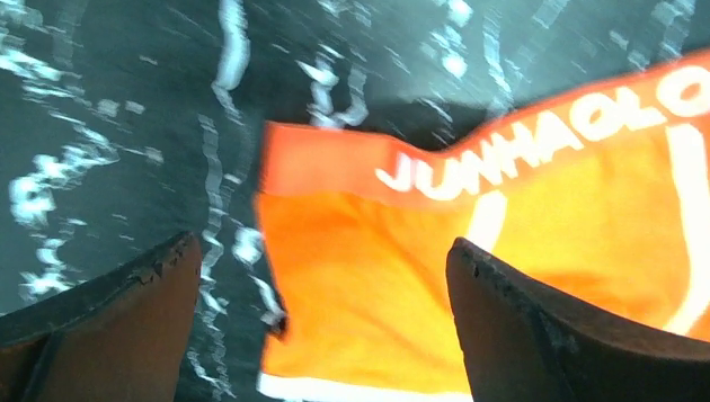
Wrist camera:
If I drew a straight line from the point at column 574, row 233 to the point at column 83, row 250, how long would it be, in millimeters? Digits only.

244

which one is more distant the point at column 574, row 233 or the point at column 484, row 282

point at column 574, row 233

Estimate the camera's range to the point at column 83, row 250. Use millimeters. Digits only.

242

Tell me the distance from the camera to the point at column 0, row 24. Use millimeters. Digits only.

186

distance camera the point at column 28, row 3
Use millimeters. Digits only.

183

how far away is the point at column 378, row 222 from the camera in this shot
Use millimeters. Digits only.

220

